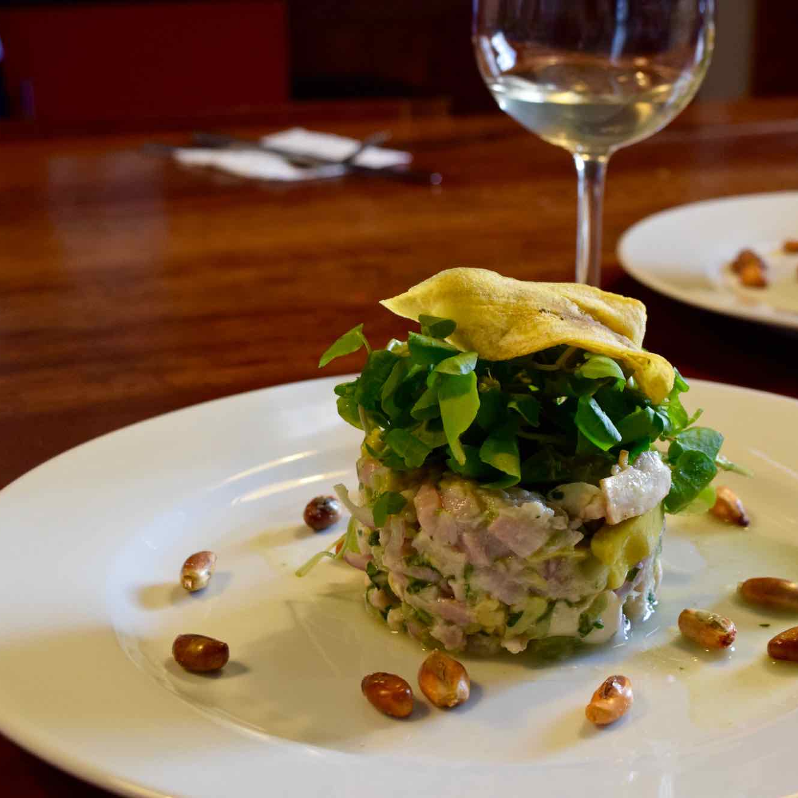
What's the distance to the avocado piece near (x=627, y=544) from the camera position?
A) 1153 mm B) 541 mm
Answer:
B
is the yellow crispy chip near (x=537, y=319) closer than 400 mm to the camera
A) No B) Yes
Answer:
A
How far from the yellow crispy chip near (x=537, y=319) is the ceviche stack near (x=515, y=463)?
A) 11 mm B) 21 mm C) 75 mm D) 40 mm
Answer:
D
